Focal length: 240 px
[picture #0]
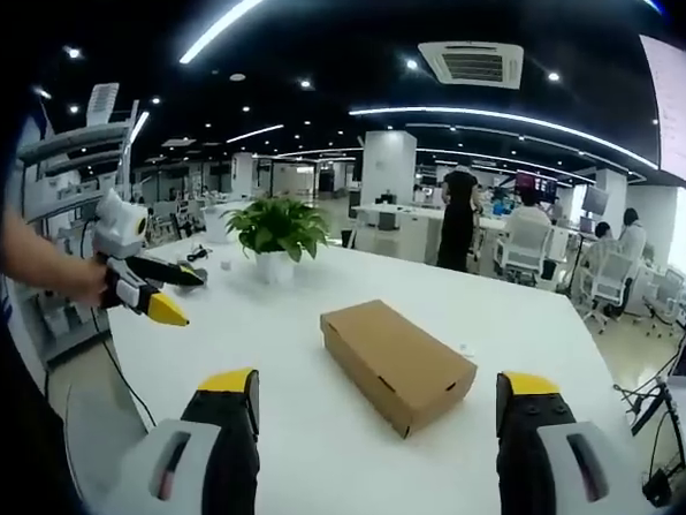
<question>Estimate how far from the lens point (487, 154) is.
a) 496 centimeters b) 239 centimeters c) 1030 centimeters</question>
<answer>a</answer>
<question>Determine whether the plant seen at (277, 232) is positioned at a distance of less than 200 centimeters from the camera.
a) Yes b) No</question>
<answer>a</answer>
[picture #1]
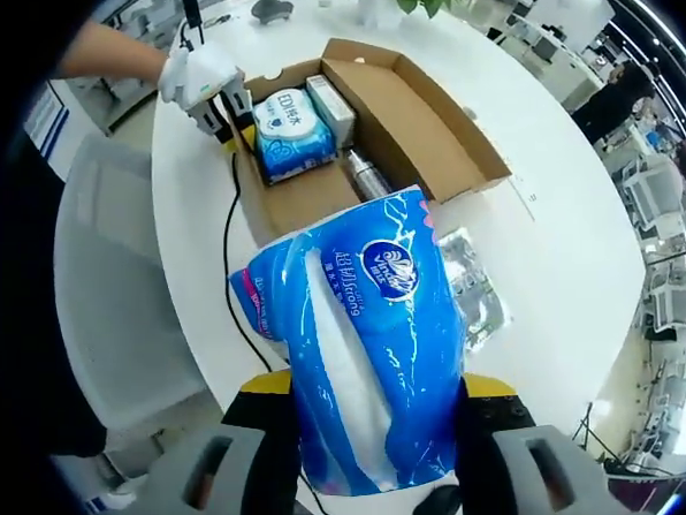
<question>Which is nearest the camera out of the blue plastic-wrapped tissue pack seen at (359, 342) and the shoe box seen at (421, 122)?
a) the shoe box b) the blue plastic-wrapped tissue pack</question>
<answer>b</answer>
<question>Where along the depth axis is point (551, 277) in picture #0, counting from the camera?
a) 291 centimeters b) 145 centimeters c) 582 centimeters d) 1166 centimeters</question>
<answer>a</answer>
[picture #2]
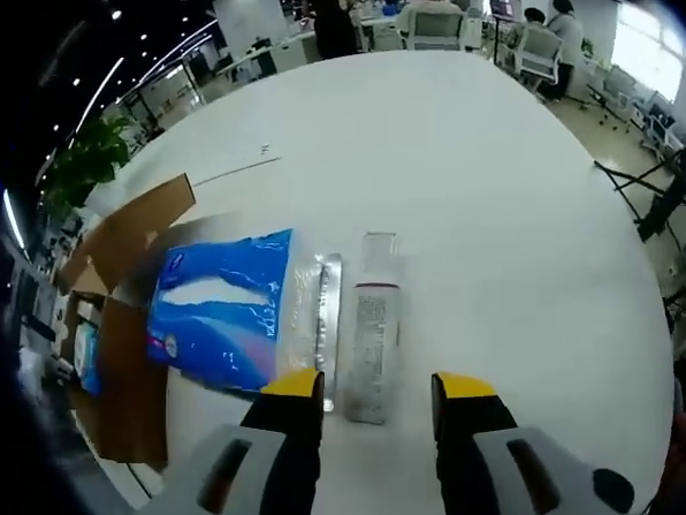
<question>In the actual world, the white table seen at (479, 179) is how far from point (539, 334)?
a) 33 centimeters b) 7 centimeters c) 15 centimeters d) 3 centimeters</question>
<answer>c</answer>
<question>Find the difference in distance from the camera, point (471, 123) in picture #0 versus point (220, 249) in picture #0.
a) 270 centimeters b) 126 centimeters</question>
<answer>a</answer>
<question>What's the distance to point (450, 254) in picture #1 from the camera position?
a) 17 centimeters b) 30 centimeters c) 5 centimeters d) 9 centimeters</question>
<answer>b</answer>
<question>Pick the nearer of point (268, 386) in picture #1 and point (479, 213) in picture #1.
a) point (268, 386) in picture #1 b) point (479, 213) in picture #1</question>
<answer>a</answer>
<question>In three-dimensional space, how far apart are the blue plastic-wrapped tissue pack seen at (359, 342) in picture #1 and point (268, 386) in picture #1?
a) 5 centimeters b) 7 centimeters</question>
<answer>a</answer>
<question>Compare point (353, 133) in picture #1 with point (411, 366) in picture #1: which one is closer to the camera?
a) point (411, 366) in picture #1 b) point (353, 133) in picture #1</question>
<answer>a</answer>
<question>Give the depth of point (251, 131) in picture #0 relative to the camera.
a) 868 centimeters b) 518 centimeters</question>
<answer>b</answer>
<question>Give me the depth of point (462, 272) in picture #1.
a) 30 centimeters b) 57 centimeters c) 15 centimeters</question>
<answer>a</answer>
